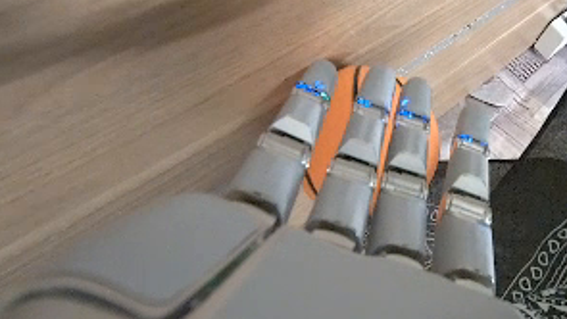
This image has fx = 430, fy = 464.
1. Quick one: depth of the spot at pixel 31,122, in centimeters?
Around 21.2 centimeters.
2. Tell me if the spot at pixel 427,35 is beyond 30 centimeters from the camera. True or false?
true
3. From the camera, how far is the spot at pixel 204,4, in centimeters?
Close to 21.4 centimeters.
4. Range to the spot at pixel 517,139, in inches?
I'd estimate 27.8 inches.
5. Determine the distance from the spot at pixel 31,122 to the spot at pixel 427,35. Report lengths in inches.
The distance is about 12.8 inches.
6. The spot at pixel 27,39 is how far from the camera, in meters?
About 0.183 meters.
